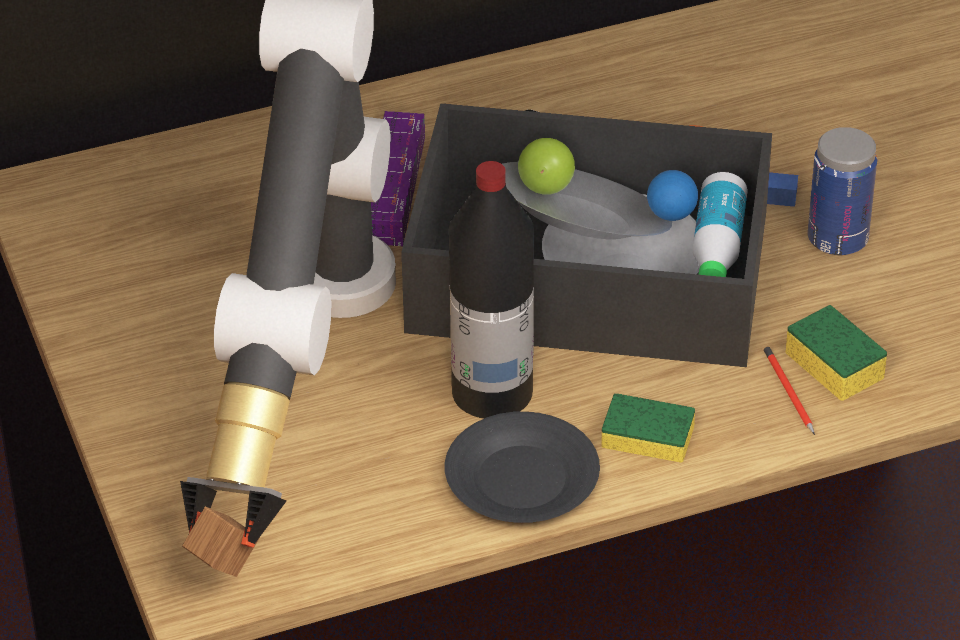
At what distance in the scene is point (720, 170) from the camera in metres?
3.37

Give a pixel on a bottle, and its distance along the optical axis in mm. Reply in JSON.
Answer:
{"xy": [491, 298], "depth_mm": 3052}

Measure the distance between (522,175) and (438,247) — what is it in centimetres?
14.4

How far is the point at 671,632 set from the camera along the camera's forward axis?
4194 millimetres

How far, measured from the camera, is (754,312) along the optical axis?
3.29m

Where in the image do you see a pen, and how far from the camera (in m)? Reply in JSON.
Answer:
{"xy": [789, 389], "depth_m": 3.190}

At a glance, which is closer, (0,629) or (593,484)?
(593,484)

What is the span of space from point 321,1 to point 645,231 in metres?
0.49

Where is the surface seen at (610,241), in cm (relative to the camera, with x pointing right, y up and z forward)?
(14.9, 8.9, 336.3)

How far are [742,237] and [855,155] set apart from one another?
0.18 m

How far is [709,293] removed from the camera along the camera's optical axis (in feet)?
10.38

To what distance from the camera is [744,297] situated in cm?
315.8

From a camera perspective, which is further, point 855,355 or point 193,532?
point 855,355

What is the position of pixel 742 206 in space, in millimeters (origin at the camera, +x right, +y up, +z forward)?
(293, 126, 3290)

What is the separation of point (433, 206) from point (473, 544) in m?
0.47

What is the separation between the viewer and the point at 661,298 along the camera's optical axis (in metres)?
3.18

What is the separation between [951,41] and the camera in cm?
365.2

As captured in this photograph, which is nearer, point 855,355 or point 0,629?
point 855,355

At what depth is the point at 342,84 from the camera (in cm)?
301.6
